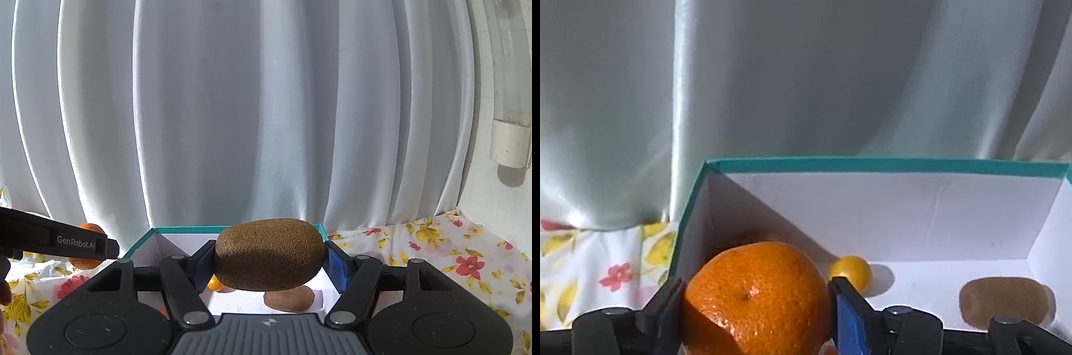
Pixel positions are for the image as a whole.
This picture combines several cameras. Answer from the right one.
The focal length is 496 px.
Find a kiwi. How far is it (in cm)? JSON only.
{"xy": [1005, 301], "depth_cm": 33.3}
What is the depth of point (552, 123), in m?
0.357
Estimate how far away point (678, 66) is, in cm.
33.6
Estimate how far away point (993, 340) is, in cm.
8.5
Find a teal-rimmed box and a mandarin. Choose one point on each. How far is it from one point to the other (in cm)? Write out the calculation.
Teal-rimmed box: at (886, 166), depth ≈ 34.4 cm
Mandarin: at (753, 311), depth ≈ 12.0 cm
Gap across the image ≈ 10.2 cm
Depth gap = 34.4 − 12.0 = 22.4 cm
Distance = √(gap across the image² + depth gap²) = √(10.2² + 22.4²) = 24.6 cm
